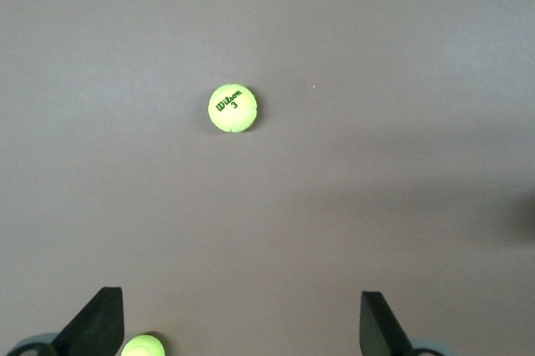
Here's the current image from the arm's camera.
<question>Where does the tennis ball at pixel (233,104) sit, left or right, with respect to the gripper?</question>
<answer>left</answer>
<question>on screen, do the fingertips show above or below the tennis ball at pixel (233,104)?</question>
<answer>below</answer>
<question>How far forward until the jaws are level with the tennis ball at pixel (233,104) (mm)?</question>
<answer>397</answer>
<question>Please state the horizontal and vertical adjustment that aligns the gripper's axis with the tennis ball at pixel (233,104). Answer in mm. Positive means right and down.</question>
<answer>(-37, -105)</answer>
